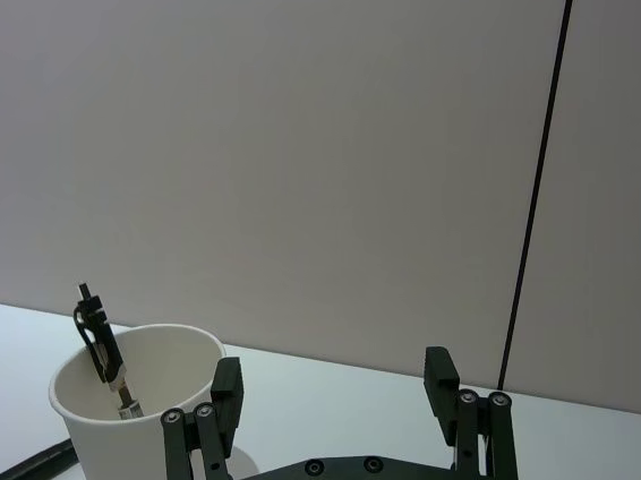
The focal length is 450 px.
Q1. Now find how far the spot at (x=169, y=77) is from the cup at pixel (x=134, y=423). In centimetres, please.
A1. 28.8

Q2. What's nearer the camera in this picture, the cup at pixel (x=134, y=423) or the spot at (x=339, y=148)?
A2. cup at pixel (x=134, y=423)

Q3. 15 centimeters — is the spot at (x=575, y=208) closer than that to the camera?
A3. No.

